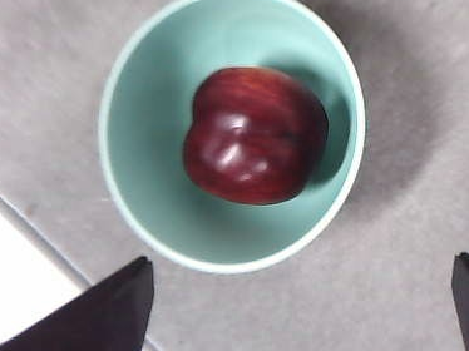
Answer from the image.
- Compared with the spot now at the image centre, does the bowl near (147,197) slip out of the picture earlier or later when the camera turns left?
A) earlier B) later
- B
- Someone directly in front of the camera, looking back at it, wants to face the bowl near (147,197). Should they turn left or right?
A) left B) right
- B
